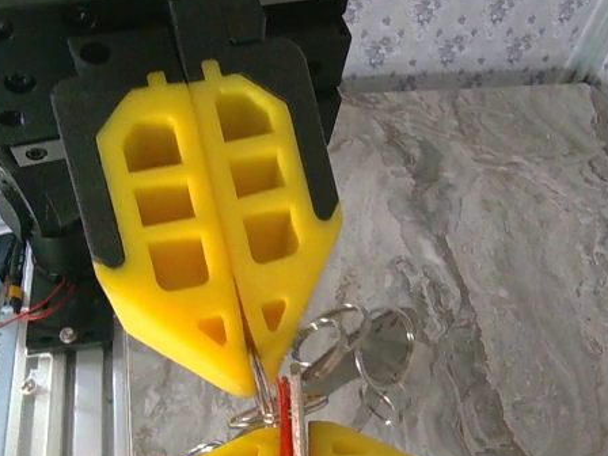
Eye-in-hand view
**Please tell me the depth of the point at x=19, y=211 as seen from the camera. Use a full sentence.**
From where the picture was taken, the point at x=19, y=211 is about 38.9 centimetres away.

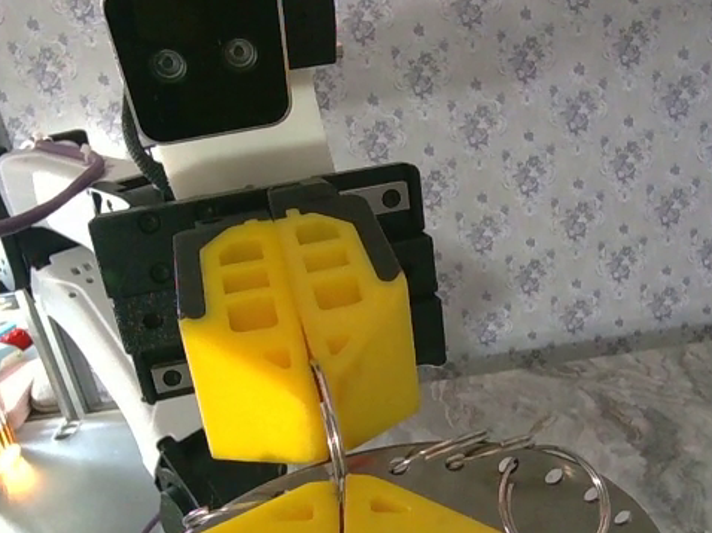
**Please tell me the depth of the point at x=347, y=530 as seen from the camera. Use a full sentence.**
From where the picture was taken, the point at x=347, y=530 is about 7.2 centimetres away.

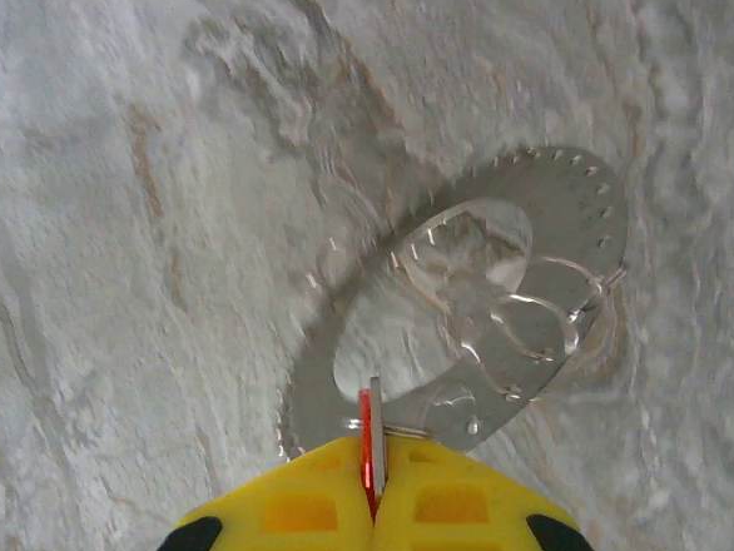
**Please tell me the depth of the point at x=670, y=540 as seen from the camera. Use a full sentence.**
From where the picture was taken, the point at x=670, y=540 is about 19.0 centimetres away.

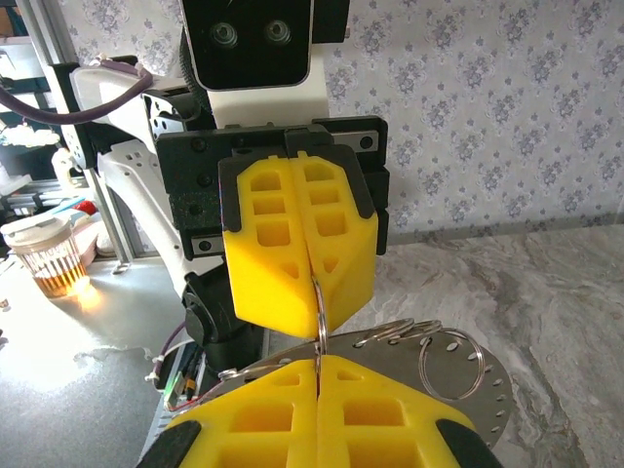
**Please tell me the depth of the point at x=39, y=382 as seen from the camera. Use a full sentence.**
From where the picture was taken, the point at x=39, y=382 is about 49.6 centimetres away.

